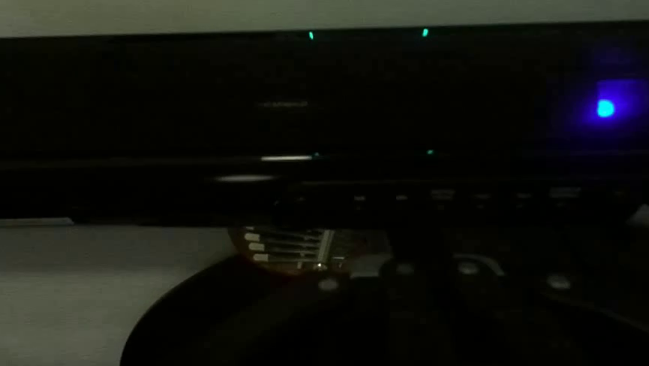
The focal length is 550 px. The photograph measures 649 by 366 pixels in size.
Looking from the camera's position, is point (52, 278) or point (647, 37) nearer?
point (647, 37)

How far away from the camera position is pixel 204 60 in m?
0.199

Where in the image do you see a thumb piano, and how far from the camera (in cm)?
[290,252], 24.8 cm

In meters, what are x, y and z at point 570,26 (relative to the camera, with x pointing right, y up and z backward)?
(0.091, 0.058, -0.207)

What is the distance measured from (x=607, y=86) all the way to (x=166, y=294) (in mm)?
223

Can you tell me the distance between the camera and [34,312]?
0.985 ft

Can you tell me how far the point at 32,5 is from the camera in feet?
0.769

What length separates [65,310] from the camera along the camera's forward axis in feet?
0.983

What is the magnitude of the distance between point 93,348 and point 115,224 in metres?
0.151

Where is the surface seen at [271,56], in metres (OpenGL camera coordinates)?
(-0.019, 0.046, -0.198)

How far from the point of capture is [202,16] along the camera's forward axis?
0.777 feet

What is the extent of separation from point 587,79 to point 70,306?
0.896ft

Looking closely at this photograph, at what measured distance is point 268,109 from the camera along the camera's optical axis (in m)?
0.185

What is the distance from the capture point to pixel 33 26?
23.8 cm

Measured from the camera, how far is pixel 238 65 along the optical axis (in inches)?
7.75

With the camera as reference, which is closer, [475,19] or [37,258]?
[475,19]

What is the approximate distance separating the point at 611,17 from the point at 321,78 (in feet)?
0.447

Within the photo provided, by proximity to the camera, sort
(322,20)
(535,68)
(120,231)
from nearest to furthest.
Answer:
(535,68)
(322,20)
(120,231)
